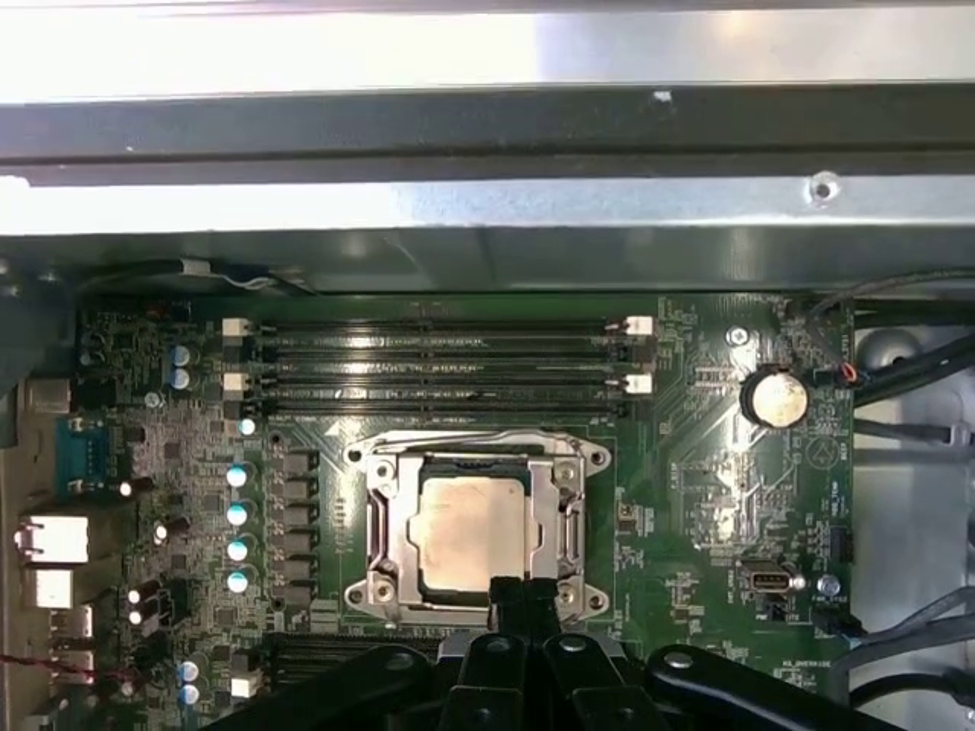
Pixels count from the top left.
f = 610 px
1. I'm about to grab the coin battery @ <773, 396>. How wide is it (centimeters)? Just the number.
2.4
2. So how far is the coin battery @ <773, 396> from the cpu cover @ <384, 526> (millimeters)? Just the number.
154
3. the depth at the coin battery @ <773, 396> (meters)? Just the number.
0.222
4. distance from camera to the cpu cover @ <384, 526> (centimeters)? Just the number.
23.2
